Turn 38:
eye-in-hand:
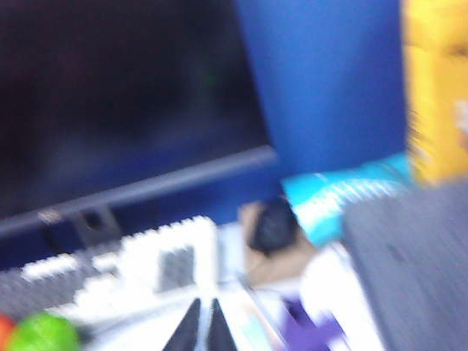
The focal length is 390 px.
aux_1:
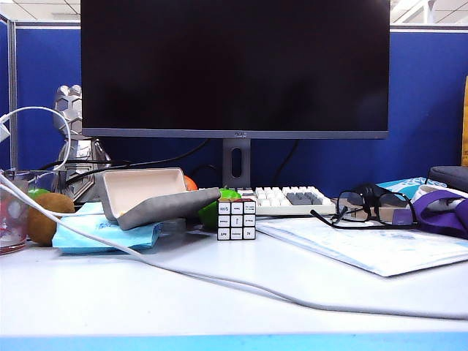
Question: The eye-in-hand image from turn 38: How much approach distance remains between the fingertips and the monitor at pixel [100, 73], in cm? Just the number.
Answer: 36.1

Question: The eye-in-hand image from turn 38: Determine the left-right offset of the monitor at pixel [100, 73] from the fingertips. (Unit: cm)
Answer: left: 16.1

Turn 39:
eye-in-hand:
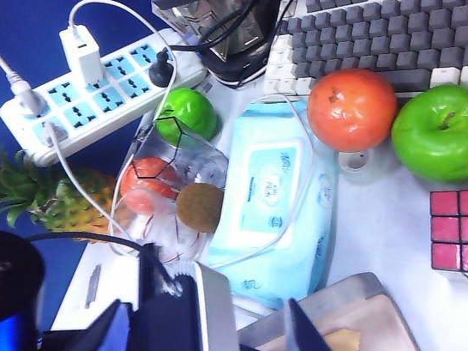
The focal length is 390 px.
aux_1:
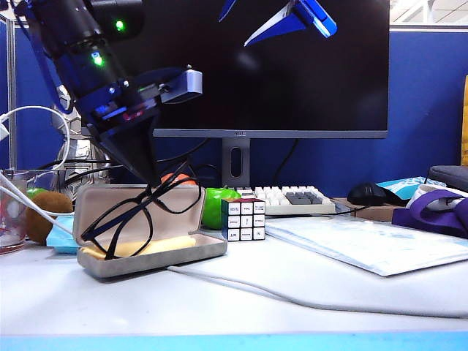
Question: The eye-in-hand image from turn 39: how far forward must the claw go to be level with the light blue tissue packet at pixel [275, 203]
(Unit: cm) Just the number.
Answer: 24.3

